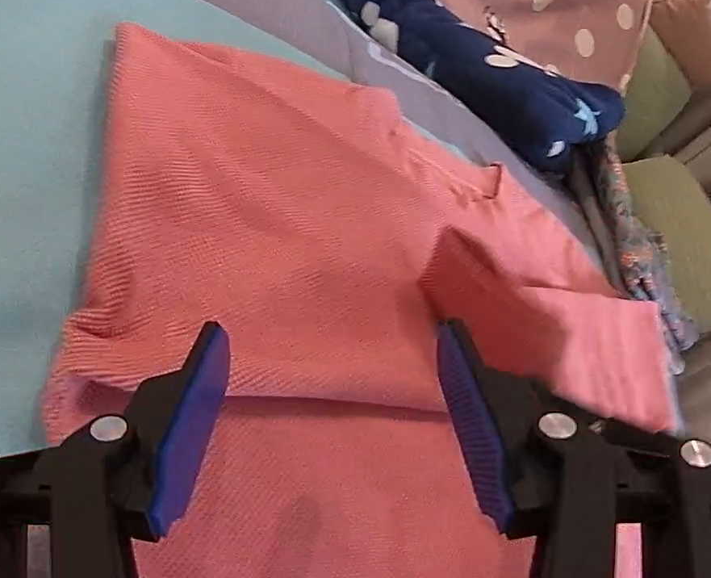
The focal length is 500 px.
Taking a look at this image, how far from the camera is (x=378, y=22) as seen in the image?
50.3 centimetres

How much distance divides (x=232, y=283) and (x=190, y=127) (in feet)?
0.207

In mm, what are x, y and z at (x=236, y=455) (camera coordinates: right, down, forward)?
(-33, 49, 134)

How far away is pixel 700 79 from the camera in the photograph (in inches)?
46.19

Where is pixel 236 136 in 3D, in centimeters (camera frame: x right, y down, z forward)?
(-4.7, -5.9, 18.5)

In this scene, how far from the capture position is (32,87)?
0.147 metres

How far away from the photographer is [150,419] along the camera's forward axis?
8.4 centimetres

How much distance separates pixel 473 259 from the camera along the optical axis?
0.677ft

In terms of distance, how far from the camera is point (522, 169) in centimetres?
41.1

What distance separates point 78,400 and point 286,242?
9.7 centimetres

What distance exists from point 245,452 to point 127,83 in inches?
5.30

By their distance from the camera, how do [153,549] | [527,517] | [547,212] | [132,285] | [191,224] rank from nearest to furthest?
[527,517], [153,549], [132,285], [191,224], [547,212]

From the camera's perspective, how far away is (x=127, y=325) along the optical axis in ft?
0.423

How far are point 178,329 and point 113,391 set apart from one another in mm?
29

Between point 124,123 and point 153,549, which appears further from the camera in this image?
point 124,123

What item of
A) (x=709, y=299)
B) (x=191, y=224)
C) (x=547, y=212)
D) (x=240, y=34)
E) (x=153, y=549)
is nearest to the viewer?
(x=153, y=549)

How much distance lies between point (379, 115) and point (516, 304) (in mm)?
136

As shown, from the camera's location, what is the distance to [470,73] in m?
0.441

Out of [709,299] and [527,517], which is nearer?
[527,517]

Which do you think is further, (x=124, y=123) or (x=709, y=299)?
(x=709, y=299)

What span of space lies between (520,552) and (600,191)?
16.26 inches

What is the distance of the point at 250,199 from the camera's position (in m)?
0.177

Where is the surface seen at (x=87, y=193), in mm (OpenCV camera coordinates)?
(-89, -29, 145)
